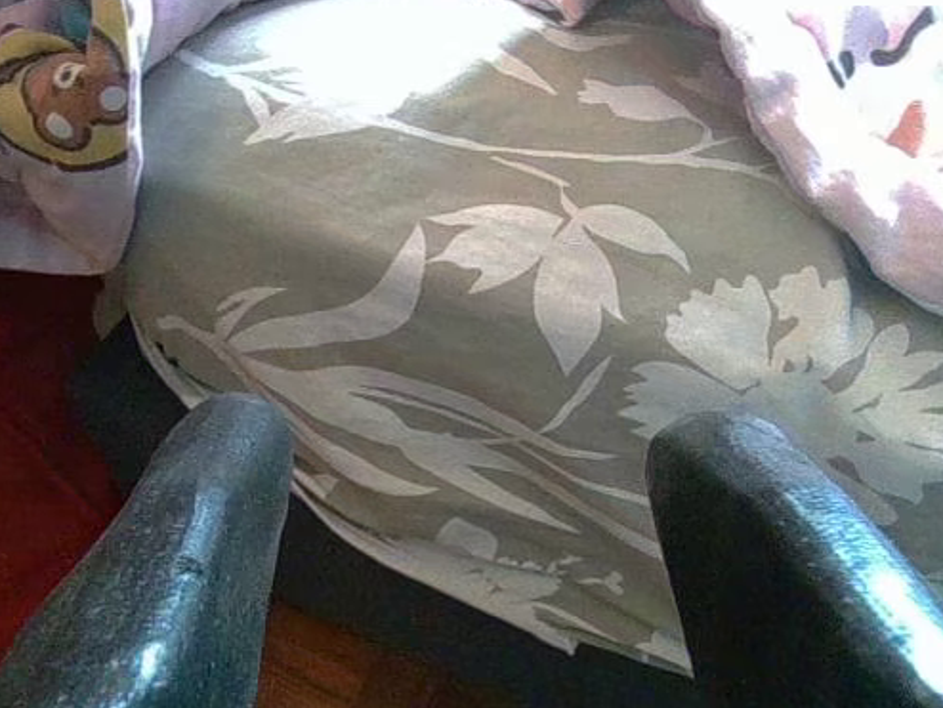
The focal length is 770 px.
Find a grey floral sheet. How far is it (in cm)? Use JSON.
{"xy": [497, 241], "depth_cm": 27.7}
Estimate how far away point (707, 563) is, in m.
0.085
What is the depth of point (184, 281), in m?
0.335
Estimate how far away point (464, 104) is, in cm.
29.2
